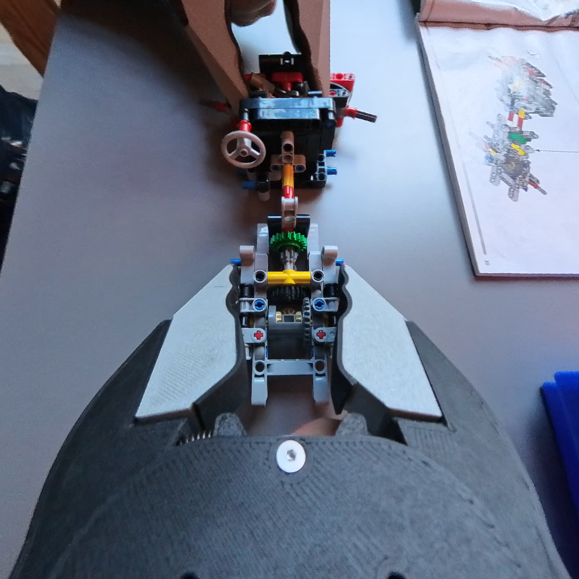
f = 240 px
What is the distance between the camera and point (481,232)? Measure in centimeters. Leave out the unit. 17.2
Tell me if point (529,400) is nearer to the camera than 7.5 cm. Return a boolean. false
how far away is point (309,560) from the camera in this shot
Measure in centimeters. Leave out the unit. 3.8
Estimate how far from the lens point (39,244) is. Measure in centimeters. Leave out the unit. 15.9
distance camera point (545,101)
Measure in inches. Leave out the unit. 8.3
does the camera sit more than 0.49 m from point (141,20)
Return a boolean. false
